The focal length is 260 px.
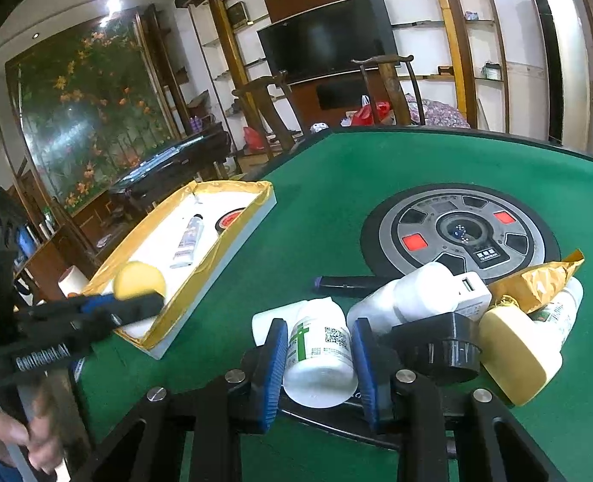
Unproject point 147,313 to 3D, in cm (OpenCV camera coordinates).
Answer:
(-9.5, 4.4, 14.3)

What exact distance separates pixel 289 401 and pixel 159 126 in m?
3.35

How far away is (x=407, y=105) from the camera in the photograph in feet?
4.18

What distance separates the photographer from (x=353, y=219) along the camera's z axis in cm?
31.5

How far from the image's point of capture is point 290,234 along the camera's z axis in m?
0.33

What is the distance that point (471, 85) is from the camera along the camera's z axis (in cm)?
134.9

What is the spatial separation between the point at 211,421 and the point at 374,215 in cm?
28.9

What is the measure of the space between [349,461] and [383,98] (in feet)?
7.46

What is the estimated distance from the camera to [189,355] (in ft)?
0.70

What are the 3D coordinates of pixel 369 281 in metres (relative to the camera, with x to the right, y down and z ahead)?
(0.062, 0.034, 0.216)

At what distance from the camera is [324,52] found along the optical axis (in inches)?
71.17

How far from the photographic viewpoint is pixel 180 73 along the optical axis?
106.16 inches

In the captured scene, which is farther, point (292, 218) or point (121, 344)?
point (292, 218)

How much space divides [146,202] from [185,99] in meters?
2.21

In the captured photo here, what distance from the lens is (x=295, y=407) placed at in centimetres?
15.2

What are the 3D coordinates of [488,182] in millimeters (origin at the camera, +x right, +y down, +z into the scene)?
(274, -90, 301)

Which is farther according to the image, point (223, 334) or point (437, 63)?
point (437, 63)

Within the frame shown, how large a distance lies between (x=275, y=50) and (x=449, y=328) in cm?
265.2

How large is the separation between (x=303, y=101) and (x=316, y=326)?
8.552ft

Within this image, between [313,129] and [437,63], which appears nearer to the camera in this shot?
[437,63]

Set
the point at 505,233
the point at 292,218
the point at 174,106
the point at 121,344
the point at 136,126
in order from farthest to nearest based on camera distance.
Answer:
the point at 174,106, the point at 136,126, the point at 292,218, the point at 121,344, the point at 505,233

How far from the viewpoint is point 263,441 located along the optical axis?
0.14 metres

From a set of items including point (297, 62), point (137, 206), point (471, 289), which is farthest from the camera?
point (297, 62)
